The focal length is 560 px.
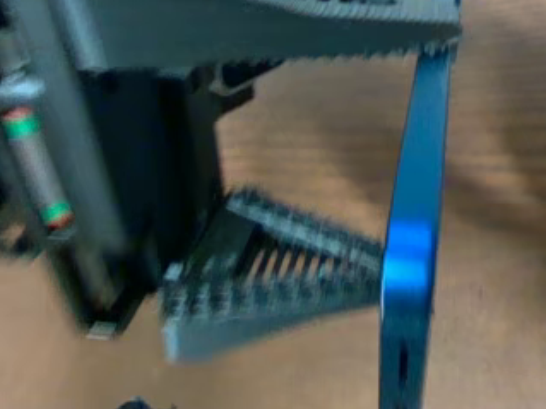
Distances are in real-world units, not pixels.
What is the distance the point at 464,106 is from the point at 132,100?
24.1cm

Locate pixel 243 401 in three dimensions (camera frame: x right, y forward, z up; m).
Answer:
(-0.016, 0.327, -0.115)

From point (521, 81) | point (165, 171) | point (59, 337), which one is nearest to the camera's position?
point (165, 171)

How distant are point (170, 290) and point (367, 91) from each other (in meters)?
0.242

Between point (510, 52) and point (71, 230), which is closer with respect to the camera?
point (71, 230)

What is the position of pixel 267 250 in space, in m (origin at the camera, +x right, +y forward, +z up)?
(-0.001, 0.200, -0.017)

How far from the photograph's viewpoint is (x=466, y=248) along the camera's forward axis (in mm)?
292

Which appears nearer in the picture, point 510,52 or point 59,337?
point 510,52

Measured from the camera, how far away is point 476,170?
0.308 meters

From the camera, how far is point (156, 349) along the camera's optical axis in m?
0.376

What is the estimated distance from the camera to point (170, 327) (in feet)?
0.547

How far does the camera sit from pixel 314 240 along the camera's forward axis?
0.629ft

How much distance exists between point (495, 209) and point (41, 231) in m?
0.228

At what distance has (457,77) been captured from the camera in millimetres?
340

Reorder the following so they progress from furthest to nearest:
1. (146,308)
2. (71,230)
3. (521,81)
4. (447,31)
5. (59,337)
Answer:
(59,337), (146,308), (521,81), (71,230), (447,31)

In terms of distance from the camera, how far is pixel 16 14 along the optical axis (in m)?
0.117

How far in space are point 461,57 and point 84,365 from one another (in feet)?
1.075

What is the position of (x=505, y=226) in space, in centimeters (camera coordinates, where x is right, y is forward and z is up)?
(12.6, 28.5, -1.2)

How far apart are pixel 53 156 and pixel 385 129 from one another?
252mm

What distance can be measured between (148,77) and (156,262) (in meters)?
0.054

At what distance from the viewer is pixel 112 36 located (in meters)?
0.115

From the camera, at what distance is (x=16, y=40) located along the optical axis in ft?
0.409

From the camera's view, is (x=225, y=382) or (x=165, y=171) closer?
(x=165, y=171)
